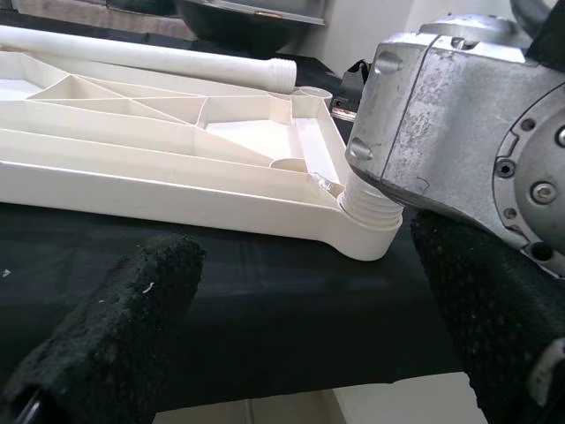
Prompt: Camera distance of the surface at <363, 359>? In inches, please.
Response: ~10.3 in.

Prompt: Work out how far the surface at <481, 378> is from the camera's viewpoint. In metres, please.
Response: ~0.069 m.

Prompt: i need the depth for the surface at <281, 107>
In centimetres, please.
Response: ~45.4 cm.

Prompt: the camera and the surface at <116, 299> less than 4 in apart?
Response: Yes.

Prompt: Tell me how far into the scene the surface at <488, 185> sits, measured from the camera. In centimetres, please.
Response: ~7.9 cm.

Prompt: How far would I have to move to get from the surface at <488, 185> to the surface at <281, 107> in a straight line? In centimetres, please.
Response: ~39.9 cm.

